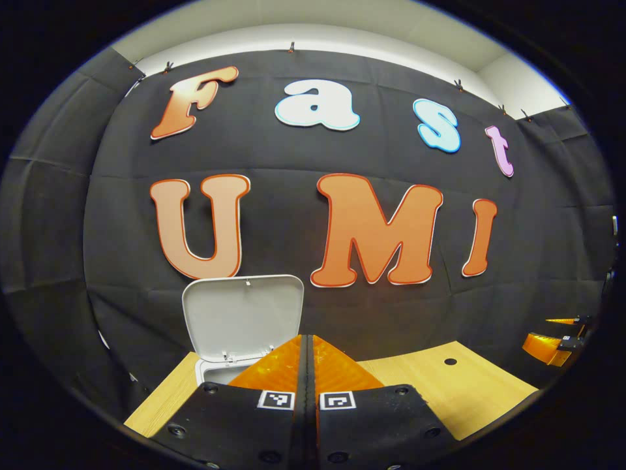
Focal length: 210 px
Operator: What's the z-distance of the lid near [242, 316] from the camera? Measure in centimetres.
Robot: Roughly 32.0 cm from the viewpoint.
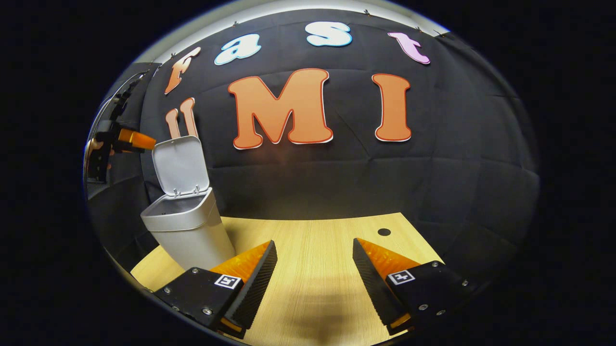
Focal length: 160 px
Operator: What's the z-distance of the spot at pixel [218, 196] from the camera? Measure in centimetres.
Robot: Roughly 59.1 cm from the viewpoint.
